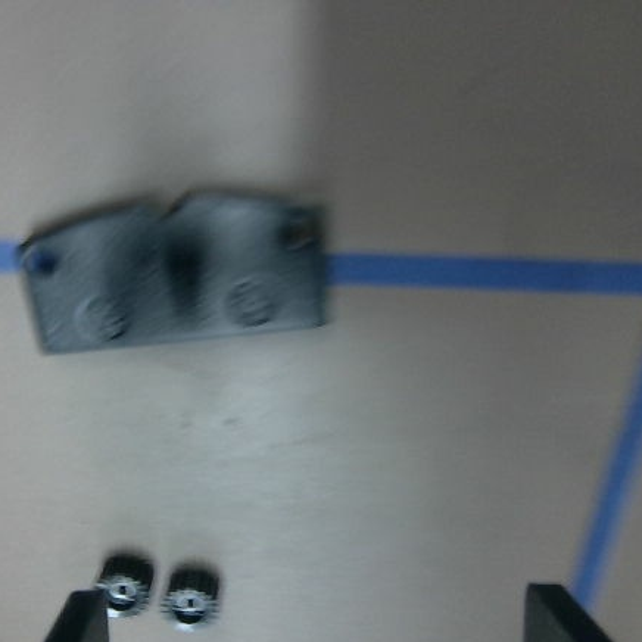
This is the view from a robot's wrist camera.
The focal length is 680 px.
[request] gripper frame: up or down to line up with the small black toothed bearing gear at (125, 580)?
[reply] Down.
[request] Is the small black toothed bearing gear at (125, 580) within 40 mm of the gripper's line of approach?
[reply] No.
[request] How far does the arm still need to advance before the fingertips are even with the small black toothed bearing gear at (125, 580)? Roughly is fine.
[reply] 87 mm.
